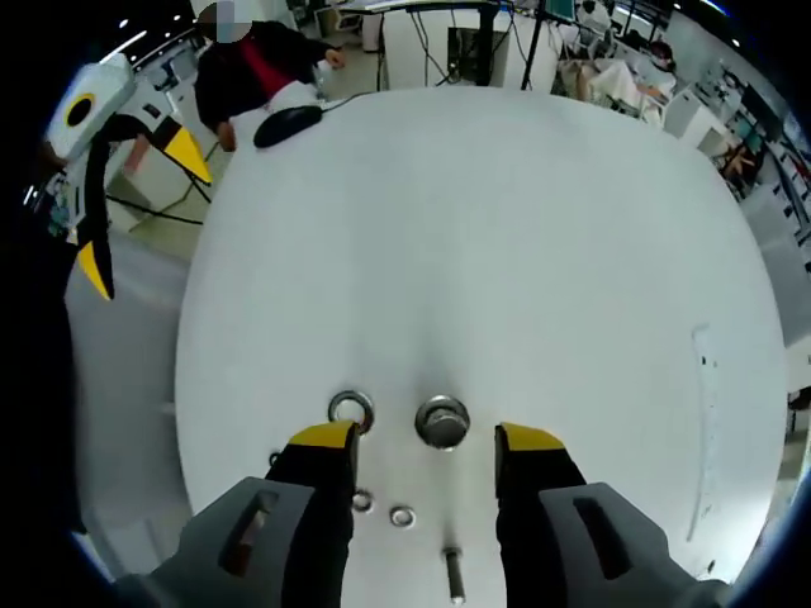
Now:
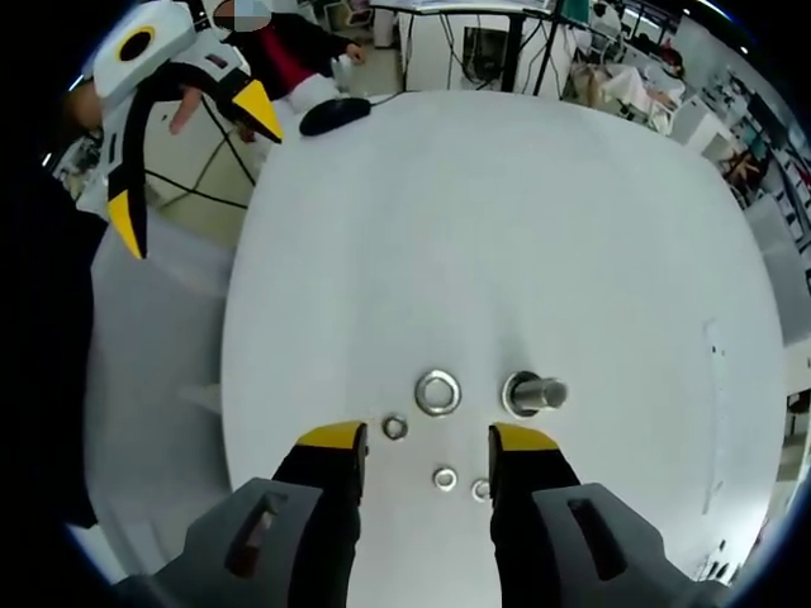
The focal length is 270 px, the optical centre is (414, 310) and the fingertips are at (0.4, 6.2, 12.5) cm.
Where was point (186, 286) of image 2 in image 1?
[145, 302]
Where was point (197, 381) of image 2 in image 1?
[158, 392]
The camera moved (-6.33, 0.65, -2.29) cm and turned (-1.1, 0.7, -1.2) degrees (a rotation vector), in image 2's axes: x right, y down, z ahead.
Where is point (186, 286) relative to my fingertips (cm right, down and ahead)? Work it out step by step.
Match in image 1: (145, 302)
Lens distortion: too large to triangulate
Depth ~ 20.1 cm
Right of the camera ~ -23.2 cm
Down from the camera ~ -2.4 cm
Offset = (right, down, depth) - fingertips = (-23.2, -2.4, 20.1) - (0.4, 6.2, 12.5) = (-23.6, -8.6, 7.6) cm
Between the fingers? no
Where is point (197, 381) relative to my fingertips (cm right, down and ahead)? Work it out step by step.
Match in image 1: (158, 392)
Lens distortion: too large to triangulate
Depth ~ 19.9 cm
Right of the camera ~ -21.9 cm
Down from the camera ~ 7.3 cm
Offset = (right, down, depth) - fingertips = (-21.9, 7.3, 19.9) - (0.4, 6.2, 12.5) = (-22.3, 1.1, 7.4) cm
Between the fingers? no
